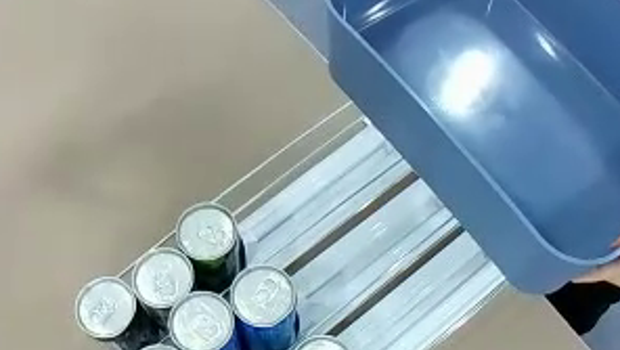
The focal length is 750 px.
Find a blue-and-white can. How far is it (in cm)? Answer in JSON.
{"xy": [262, 290], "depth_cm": 59.0}
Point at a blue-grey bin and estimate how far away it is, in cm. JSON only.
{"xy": [522, 86], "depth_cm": 58.2}
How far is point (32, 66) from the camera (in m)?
0.815
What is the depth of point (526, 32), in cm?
59.1
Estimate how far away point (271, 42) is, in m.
0.830
